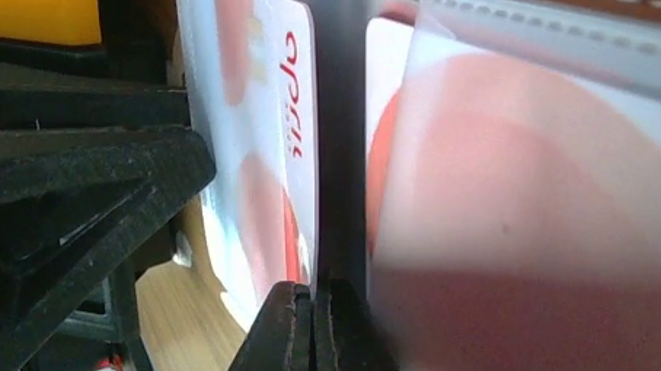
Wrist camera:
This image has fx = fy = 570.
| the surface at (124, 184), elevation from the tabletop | 3.1 centimetres |
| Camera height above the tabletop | 5.3 centimetres |
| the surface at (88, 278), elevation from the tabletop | 4.3 centimetres |
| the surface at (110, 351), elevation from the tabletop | 1.7 centimetres |
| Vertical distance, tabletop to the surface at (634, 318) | 0.0 centimetres |
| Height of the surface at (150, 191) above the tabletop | 2.6 centimetres |
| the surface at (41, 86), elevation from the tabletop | 4.3 centimetres |
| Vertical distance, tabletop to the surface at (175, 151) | 1.9 centimetres |
